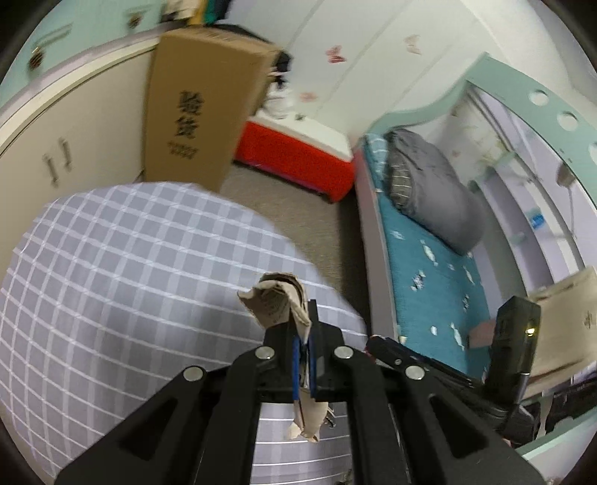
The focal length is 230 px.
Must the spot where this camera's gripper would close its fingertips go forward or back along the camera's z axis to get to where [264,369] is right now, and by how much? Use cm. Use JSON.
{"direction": "back", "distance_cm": 5.8}

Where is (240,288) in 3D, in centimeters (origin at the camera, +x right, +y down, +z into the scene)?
(-8.1, 5.1, 29.6)

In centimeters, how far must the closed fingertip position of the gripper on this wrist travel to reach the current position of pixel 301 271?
22.3

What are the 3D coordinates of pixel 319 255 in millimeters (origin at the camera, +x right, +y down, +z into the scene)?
(113, 34, 1354)

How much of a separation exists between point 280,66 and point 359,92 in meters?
0.567

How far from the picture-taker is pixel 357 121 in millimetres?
1415

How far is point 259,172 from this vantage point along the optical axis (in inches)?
57.63

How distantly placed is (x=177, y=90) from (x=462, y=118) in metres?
1.831

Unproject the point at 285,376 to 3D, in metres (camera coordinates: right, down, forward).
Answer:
(-0.005, 0.044, 0.070)

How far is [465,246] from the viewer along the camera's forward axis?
1317 mm

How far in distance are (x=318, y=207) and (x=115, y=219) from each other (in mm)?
1379

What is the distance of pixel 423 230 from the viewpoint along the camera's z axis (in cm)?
127.1

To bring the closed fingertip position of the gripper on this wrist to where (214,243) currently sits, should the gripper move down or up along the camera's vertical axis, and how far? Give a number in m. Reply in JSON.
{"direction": "up", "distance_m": 0.043}

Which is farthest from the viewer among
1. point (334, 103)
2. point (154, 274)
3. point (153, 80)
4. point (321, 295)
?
point (334, 103)

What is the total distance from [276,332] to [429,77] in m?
1.737

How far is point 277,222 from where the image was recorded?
1.328m

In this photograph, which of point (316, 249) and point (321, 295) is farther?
point (316, 249)

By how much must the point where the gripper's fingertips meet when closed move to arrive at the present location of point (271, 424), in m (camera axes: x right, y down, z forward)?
(-0.035, 0.178, 0.089)

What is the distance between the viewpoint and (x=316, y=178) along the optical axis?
4.699 feet

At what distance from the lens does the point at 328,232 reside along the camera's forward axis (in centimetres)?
148.2

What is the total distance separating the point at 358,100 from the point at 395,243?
1005 millimetres

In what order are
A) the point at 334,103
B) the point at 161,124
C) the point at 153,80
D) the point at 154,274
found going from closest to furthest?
1. the point at 154,274
2. the point at 153,80
3. the point at 161,124
4. the point at 334,103

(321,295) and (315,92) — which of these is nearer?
(321,295)

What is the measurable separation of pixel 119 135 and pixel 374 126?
5.029ft

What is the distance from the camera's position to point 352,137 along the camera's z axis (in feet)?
4.996

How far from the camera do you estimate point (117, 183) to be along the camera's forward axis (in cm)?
75.9

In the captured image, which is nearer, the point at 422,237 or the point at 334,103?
the point at 422,237
